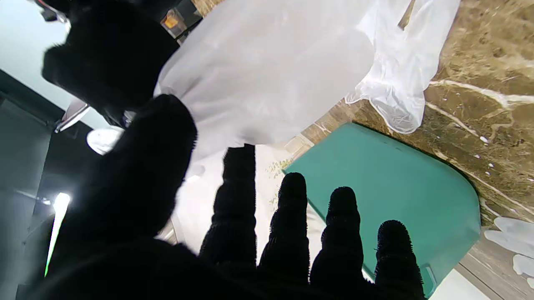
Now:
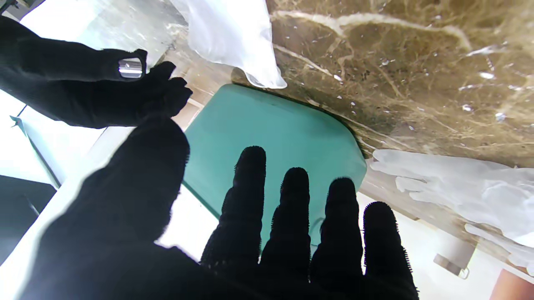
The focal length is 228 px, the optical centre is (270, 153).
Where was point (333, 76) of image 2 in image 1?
[479, 136]
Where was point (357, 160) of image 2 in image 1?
[472, 224]
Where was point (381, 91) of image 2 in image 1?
[531, 159]
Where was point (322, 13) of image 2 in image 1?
[493, 89]
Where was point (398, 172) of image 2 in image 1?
[520, 249]
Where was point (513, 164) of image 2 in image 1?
out of view
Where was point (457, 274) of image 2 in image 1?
out of view
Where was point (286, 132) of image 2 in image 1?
[409, 175]
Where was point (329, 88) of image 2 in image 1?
[469, 147]
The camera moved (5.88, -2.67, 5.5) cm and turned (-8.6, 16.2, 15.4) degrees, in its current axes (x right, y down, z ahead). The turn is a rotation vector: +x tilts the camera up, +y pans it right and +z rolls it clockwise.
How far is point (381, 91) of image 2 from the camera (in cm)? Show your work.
Match in image 1: (531, 159)
Lens distortion: too large to triangulate
Depth ~ 15.8 cm
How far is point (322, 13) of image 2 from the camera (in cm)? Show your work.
Match in image 1: (493, 89)
Lens distortion: small
Without the rotation = (493, 89) rotated by (8.6, -16.2, -15.4) degrees = (378, 23)
Shift in x = 378 - 322 = 56 px
Pixels from centre = 378 - 270 = 108 px
Depth = (focal length * move right - pixels from centre * move ahead) / shift = (228 * 5.88 - 108 * 5.5) / 56 = (1340.64 - 594) / 56 = 746.64 / 56 = 13.3 cm
